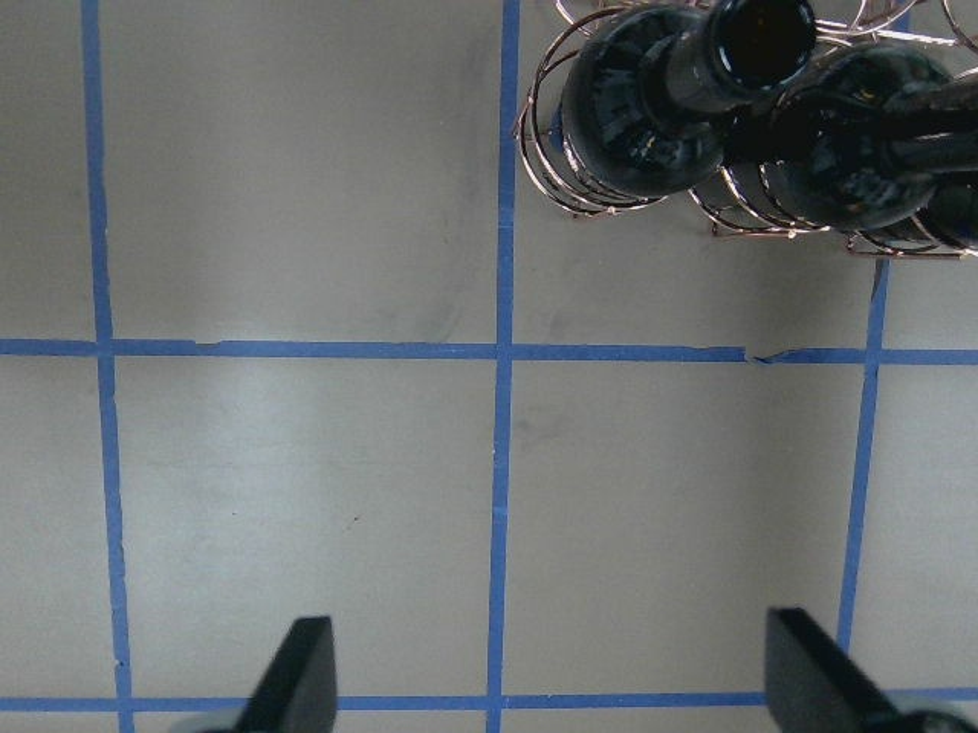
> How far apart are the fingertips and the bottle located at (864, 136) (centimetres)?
21.3 centimetres
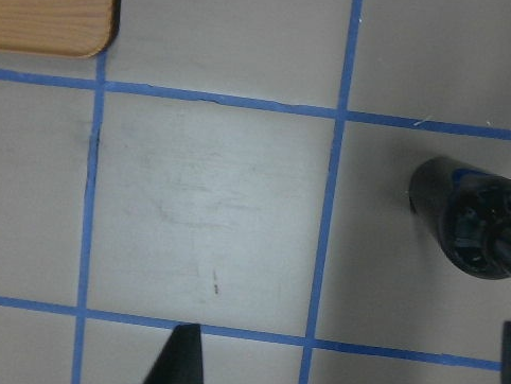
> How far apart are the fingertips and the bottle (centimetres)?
18.8 centimetres
